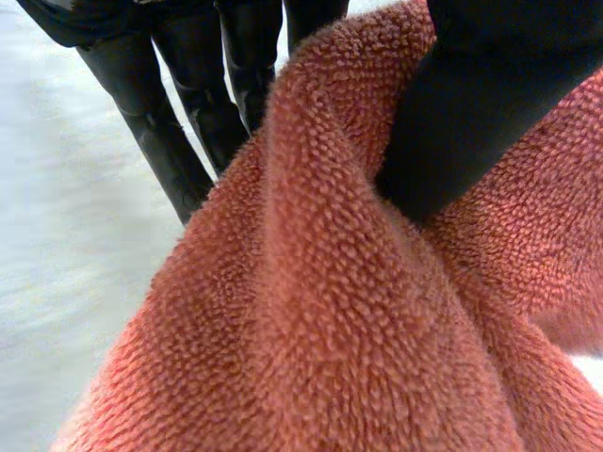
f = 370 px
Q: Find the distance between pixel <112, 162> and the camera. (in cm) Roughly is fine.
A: approximately 57 cm
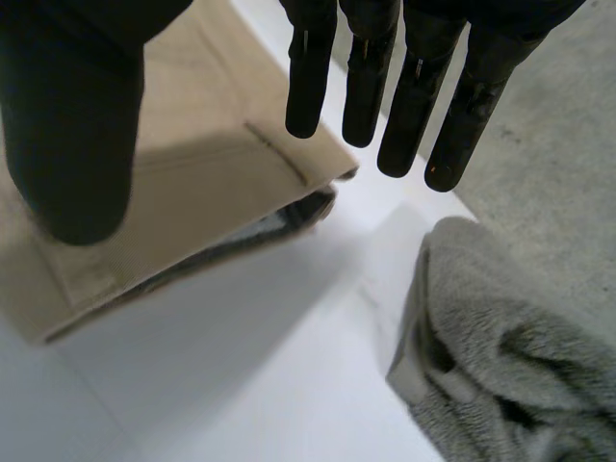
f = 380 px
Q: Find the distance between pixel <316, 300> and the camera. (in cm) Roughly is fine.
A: approximately 21 cm
